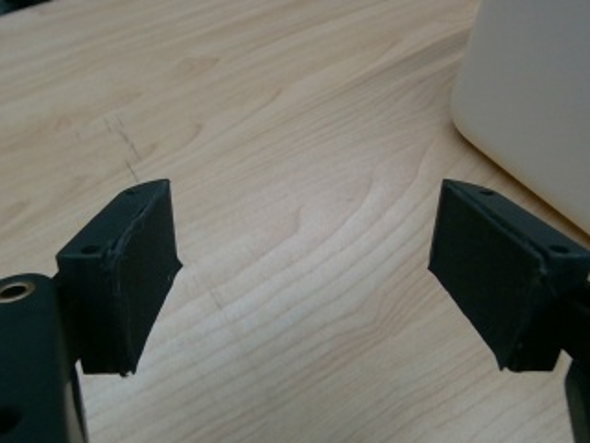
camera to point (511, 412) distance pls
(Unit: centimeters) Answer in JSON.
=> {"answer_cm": 17.3}
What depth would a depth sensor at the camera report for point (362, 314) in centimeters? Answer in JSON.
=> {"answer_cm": 19.9}
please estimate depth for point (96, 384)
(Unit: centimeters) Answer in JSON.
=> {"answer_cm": 17.8}
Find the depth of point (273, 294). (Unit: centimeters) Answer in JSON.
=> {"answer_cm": 20.5}
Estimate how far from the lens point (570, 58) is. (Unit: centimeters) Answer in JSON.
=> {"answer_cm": 17.6}
